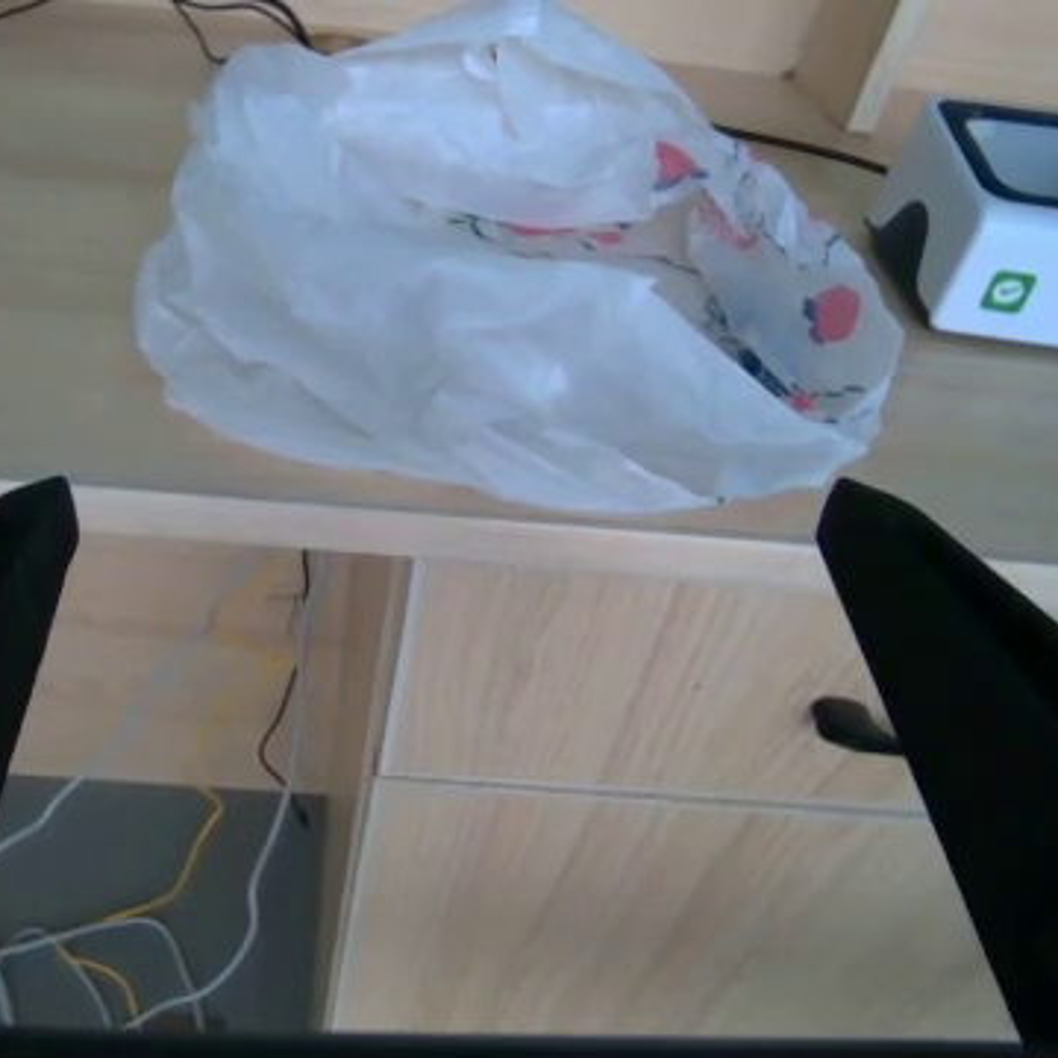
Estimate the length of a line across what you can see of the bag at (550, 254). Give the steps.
Real size ~ 27.4 cm
Endpoints: (178, 183), (894, 321)
Size in the image = sqrt((894 - 178)**2 + (321 - 183)**2) = 729 px
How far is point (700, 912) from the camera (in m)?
0.508
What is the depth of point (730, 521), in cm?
32.4
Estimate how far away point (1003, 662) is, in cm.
9.4
